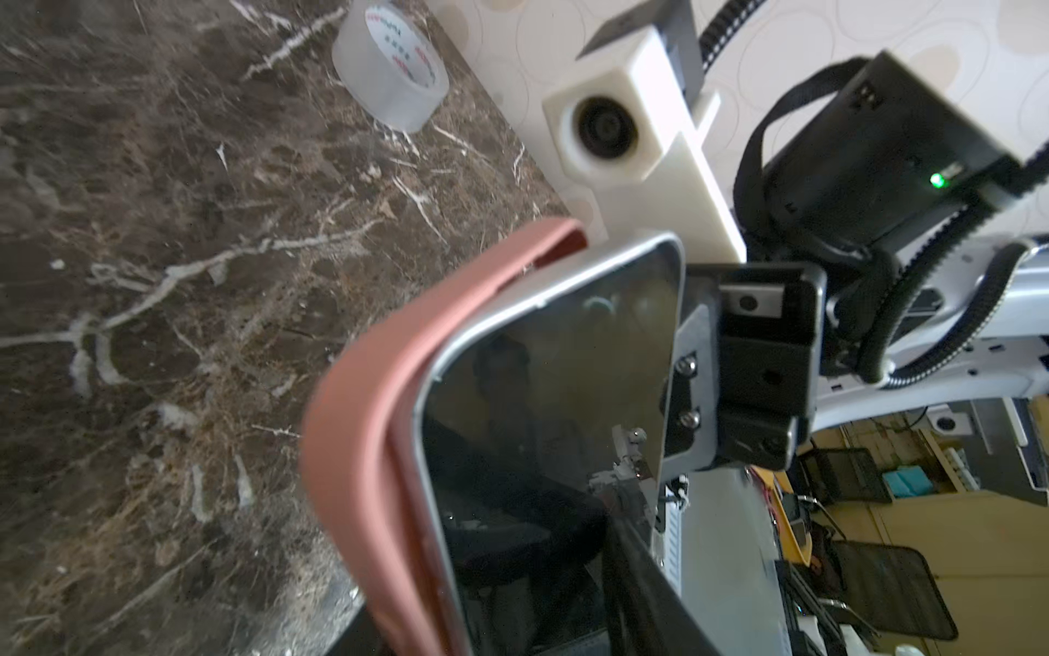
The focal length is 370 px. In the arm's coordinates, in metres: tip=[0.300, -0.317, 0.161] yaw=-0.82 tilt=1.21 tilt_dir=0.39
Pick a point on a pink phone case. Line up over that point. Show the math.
Pink phone case: at (395, 550)
Where the gripper would land: (306, 570)
Error right in the picture ≈ -0.050 m (as if seen from straight overhead; perspective puts the point's pixel right of the landing spot)
Error up in the picture ≈ -0.007 m (as if seen from straight overhead; perspective puts the point's pixel above the landing spot)
Picture right, in the arm's axes = (cos(yaw), sin(yaw)) = (cos(-0.82), sin(-0.82)) = (0.682, -0.731)
Picture up, in the arm's axes = (-sin(yaw), cos(yaw)) = (0.731, 0.682)
Move = error right × picture right + error up × picture up = -0.050 × (0.682, -0.731) + (-0.007) × (0.731, 0.682) = (-0.039, 0.032) m
New position = tip + move = (0.300, -0.317) + (-0.039, 0.032) = (0.261, -0.285) m
Distance to move = √((-0.039)² + 0.032²) = 0.050 m
Lined up already (within 0.02 m)? 0.050 ≥ 0.02, so no
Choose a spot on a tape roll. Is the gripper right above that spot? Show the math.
Tape roll: at (388, 62)
Where the gripper would land: (306, 570)
Error right in the picture ≈ -0.056 m (as if seen from straight overhead; perspective puts the point's pixel right of the landing spot)
Error up in the picture ≈ 0.338 m
Picture right, in the arm's axes = (cos(yaw), sin(yaw)) = (cos(-0.82), sin(-0.82)) = (0.682, -0.731)
Picture up, in the arm's axes = (-sin(yaw), cos(yaw)) = (0.731, 0.682)
Move = error right × picture right + error up × picture up = -0.056 × (0.682, -0.731) + 0.338 × (0.731, 0.682) = (0.209, 0.271) m
New position = tip + move = (0.300, -0.317) + (0.209, 0.271) = (0.509, -0.046) m
Distance to move = √(0.209² + 0.271²) = 0.342 m
Lined up (within 0.02 m)? 0.342 ≥ 0.02, so no
